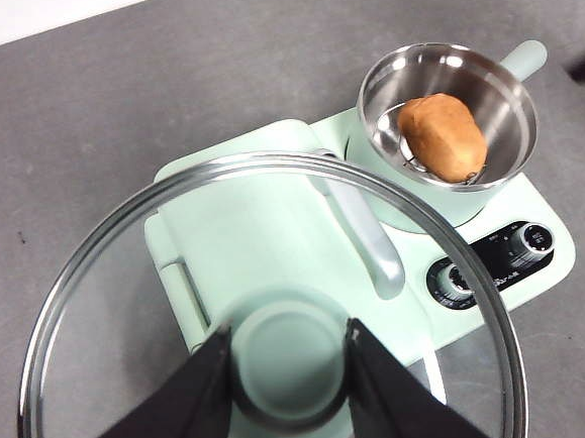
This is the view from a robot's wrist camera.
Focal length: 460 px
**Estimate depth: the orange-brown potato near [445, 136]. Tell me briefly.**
Around 16 inches.

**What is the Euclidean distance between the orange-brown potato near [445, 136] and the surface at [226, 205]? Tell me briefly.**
Estimated: 8 inches.

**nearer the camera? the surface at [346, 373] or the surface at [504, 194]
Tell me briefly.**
The surface at [346, 373] is nearer the lens.

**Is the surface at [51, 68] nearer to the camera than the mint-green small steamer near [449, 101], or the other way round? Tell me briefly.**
The mint-green small steamer near [449, 101] is closer to the camera.

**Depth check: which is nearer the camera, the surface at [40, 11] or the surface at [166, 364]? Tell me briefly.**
It's the surface at [166, 364].

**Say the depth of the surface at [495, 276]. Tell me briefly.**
Approximately 17 inches.

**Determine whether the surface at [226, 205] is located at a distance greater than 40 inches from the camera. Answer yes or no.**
no

